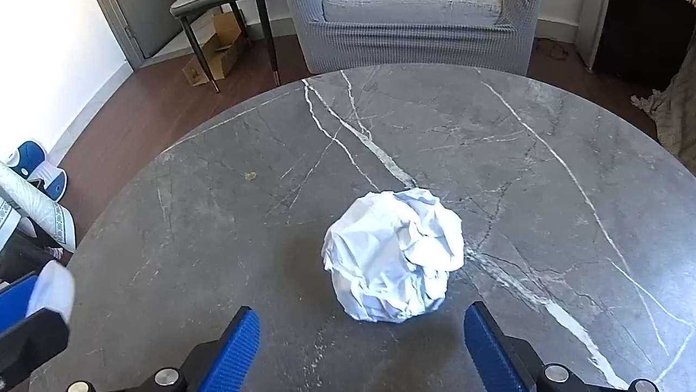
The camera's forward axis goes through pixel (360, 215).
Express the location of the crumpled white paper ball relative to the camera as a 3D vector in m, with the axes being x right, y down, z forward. (0.011, 0.011, 0.104)
